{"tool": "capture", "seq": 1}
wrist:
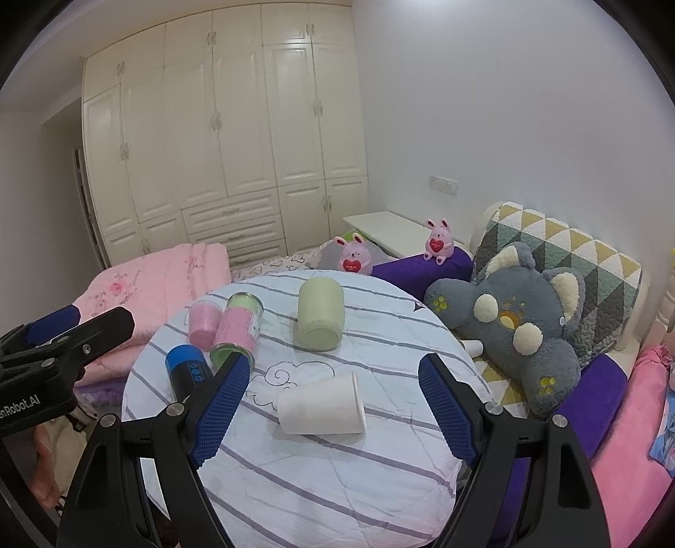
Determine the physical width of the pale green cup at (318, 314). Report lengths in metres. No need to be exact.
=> 0.07
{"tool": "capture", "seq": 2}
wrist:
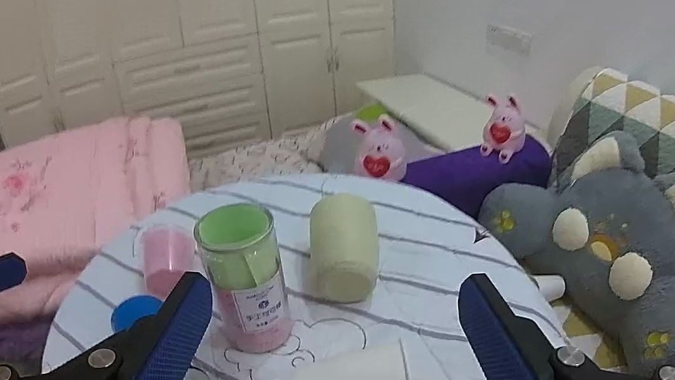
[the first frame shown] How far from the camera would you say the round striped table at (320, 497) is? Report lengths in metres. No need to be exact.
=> 0.19
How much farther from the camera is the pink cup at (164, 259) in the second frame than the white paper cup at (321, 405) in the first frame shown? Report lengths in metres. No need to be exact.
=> 0.15
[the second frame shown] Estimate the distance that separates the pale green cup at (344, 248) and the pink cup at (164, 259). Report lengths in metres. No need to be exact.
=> 0.19
